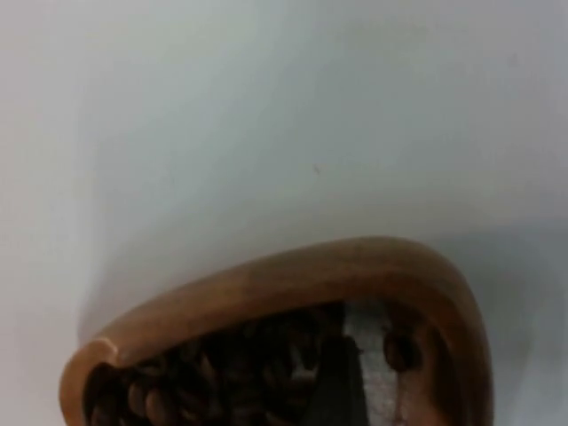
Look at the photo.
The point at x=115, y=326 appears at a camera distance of 5 inches.
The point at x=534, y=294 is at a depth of 5 inches.
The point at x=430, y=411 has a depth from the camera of 5 inches.
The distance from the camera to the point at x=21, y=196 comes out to 5 inches.
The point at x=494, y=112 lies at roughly 5 inches from the camera.
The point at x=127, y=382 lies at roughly 5 inches from the camera.
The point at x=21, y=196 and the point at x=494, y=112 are 5 inches apart.
